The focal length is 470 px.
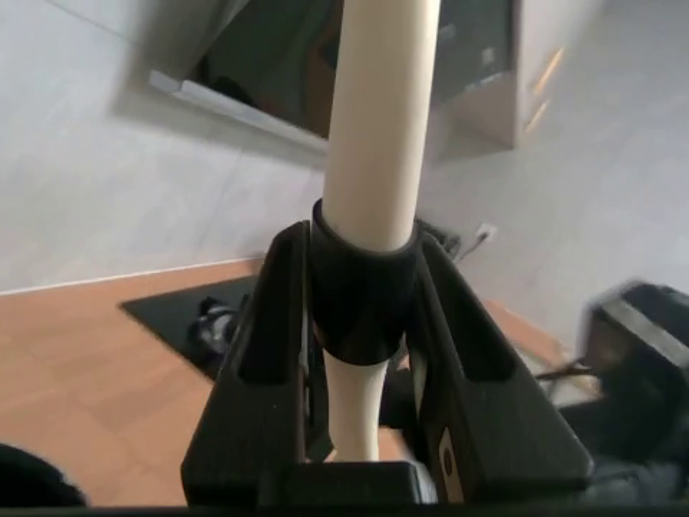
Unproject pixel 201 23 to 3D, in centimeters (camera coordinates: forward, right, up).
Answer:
(69.2, -21.5, 35.1)

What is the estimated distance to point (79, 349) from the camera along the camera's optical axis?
1.974 ft

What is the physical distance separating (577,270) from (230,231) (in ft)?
5.106

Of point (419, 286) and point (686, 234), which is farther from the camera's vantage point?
point (686, 234)

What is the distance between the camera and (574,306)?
202.7 centimetres

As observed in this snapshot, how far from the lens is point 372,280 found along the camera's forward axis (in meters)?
0.095

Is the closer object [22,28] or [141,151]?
[22,28]

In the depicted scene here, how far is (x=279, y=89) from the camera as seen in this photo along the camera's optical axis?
73.6cm

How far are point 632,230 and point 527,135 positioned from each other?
0.579 meters

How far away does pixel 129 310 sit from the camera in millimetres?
739

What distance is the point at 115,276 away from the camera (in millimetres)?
824

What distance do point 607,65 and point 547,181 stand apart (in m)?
0.508

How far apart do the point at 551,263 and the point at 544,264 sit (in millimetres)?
29

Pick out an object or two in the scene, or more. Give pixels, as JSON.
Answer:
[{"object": "white utensil", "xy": [382, 117]}]

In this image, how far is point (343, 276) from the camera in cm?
9.6

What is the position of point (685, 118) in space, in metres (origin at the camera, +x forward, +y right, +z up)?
(1.875, 1.311, 0.540)

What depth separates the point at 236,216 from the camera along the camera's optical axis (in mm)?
1096

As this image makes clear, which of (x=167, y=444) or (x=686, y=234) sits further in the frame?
(x=686, y=234)
